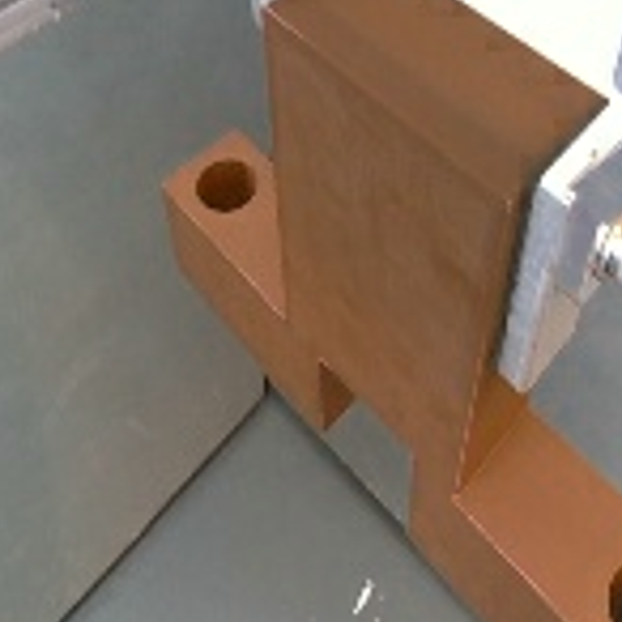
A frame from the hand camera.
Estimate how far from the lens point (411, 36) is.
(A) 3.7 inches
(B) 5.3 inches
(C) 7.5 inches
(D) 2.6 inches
(B)
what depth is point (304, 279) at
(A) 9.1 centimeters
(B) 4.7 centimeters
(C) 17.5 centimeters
(C)
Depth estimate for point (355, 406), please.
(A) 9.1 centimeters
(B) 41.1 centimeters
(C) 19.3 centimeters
(B)
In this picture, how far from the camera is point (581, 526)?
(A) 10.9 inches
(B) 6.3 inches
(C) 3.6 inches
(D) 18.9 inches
(B)
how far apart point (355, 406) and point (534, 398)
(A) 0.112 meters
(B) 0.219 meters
(A)
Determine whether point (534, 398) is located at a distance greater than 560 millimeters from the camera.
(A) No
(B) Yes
(A)
